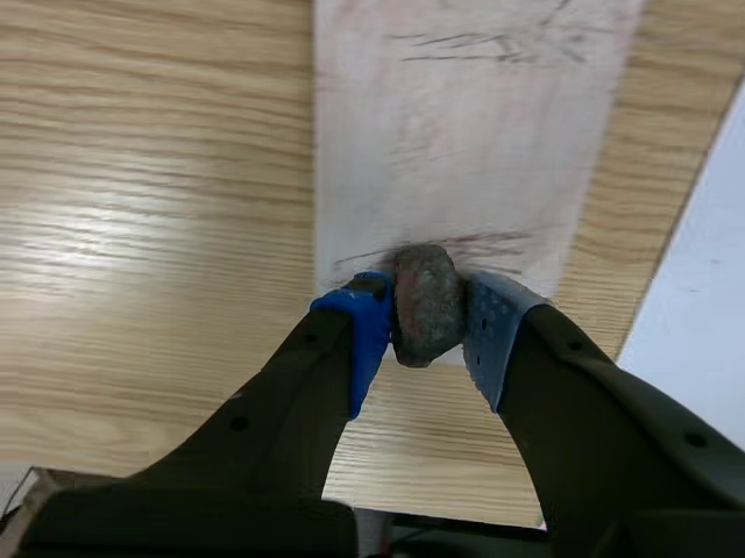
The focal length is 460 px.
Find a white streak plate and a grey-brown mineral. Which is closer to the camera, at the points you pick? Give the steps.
White streak plate: at (465, 151), depth ≈ 9.8 cm
Grey-brown mineral: at (426, 299), depth ≈ 12.8 cm
Depths: 9.8 < 12.8
Answer: white streak plate
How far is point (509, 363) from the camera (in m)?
0.12
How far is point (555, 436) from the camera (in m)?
0.10
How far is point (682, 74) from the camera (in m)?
0.10
